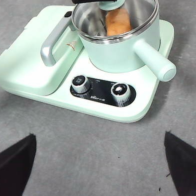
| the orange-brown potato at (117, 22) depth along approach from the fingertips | 32 cm |
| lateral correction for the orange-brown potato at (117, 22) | right 3 cm |
